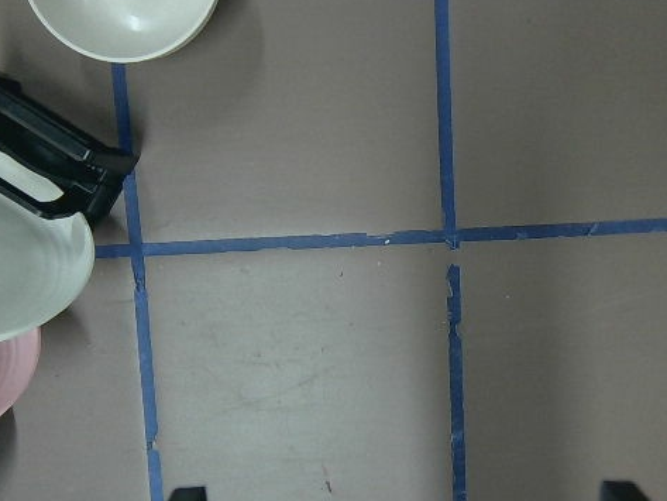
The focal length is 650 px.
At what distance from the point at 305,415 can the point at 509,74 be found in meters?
0.303

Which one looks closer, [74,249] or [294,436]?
[74,249]

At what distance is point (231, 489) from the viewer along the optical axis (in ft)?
1.724

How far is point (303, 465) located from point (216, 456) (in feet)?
0.232

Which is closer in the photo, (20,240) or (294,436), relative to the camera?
(20,240)

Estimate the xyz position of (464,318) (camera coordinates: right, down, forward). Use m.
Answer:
(0.101, 0.052, 0.500)

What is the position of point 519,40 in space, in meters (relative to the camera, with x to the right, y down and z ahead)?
(0.136, -0.153, 0.478)

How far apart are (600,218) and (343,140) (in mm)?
200

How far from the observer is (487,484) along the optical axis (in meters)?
0.511

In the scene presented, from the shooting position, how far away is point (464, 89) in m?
0.484

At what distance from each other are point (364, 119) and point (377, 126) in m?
0.011

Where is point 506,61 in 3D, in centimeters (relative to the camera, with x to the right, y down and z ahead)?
(12.7, -13.8, 48.0)

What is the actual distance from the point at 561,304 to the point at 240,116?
0.925 ft

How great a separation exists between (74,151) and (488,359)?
0.336 meters

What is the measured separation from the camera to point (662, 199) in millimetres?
480

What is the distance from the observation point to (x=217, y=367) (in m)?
0.517

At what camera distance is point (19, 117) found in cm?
44.7

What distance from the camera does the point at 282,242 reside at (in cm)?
50.4

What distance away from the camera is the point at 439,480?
513 millimetres

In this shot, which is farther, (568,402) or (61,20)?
(568,402)

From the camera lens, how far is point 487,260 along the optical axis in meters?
0.495
